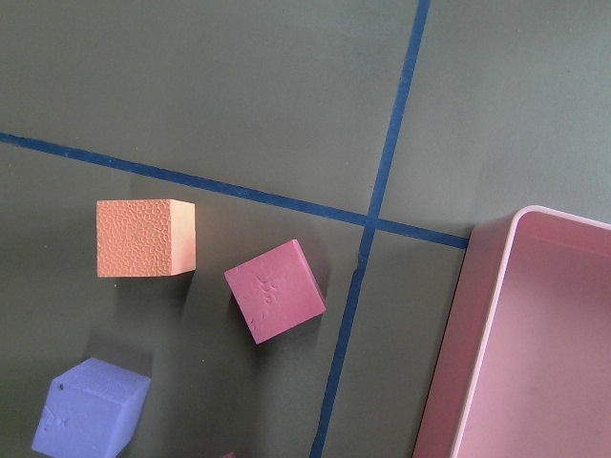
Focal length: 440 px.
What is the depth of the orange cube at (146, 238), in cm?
35.5
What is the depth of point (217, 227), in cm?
40.1
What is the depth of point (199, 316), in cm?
40.2
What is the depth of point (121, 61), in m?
0.41
